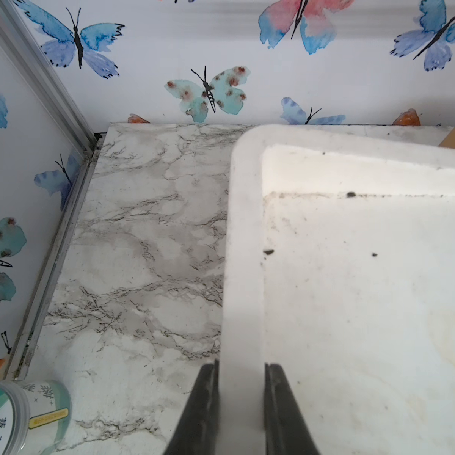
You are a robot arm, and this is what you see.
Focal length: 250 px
Would the gripper have to move left or right to meet the small jar at pixel [4, 418]?
From what I can see, left.
In the direction the gripper is pointing, how far off is the small jar at pixel [4, 418]? No need to be exact.
It's 75 millimeters.
For the small jar at pixel [4, 418], give the up-or-down offset from the gripper's boresight in the wrist image. No need to be exact.
Nudge it 165 millimeters down.
